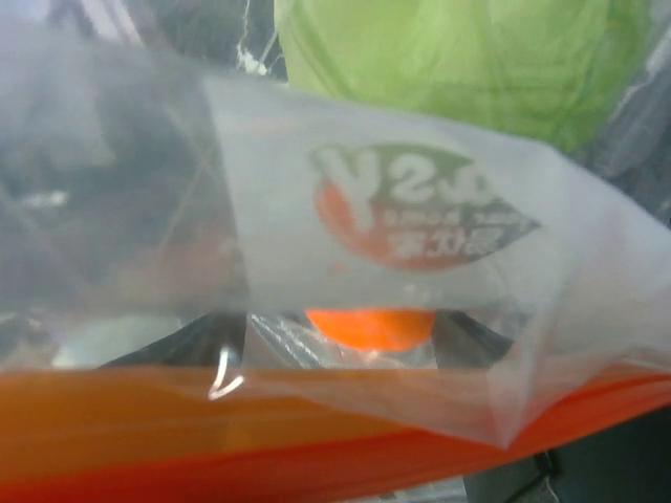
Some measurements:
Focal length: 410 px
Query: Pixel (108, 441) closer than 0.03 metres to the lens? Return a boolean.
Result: false
